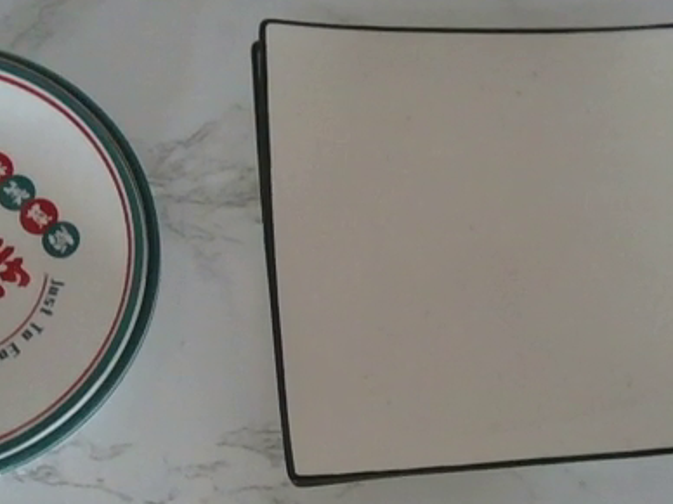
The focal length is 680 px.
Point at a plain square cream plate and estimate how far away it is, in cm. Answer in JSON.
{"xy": [490, 246], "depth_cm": 33.7}
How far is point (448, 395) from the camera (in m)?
0.317
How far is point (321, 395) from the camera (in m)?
0.305
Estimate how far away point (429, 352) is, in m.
0.322
